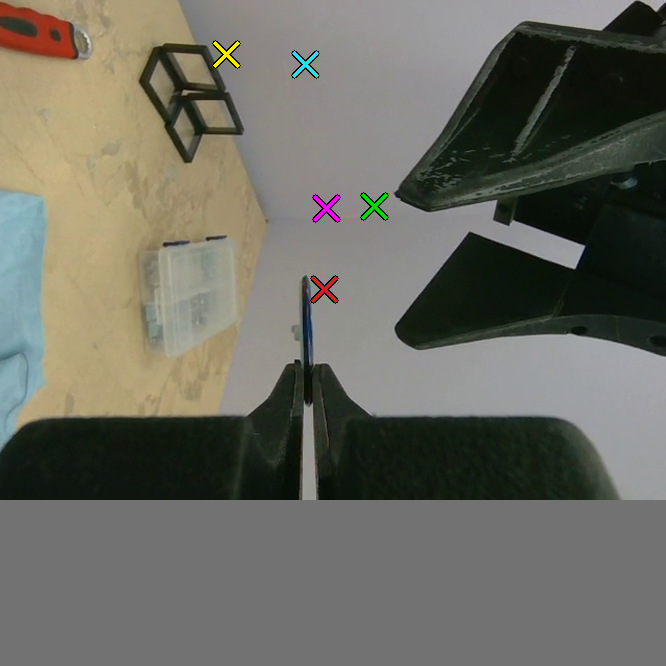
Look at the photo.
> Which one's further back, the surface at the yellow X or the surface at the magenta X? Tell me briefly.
The surface at the magenta X is further away.
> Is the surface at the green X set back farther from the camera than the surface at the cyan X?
yes
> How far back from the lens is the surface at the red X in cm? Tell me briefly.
I'd estimate 88.5 cm.
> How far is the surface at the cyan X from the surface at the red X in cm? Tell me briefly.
Estimated: 40.8 cm.
